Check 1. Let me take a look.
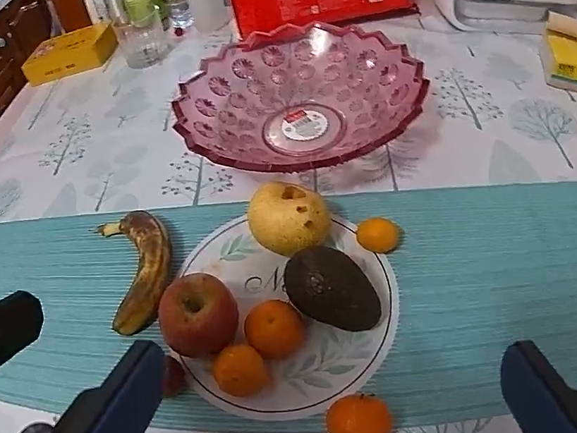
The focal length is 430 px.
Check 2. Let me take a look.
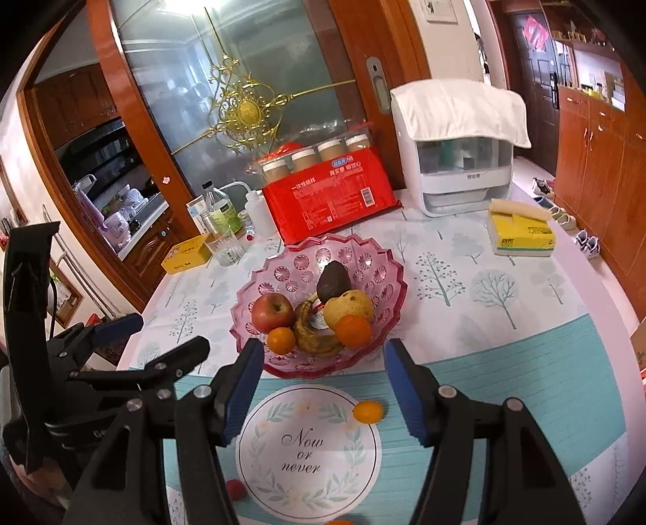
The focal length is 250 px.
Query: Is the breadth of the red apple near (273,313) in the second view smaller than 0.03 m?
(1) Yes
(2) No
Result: 2
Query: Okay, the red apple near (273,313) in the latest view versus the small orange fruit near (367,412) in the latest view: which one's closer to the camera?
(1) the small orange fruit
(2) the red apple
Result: 1
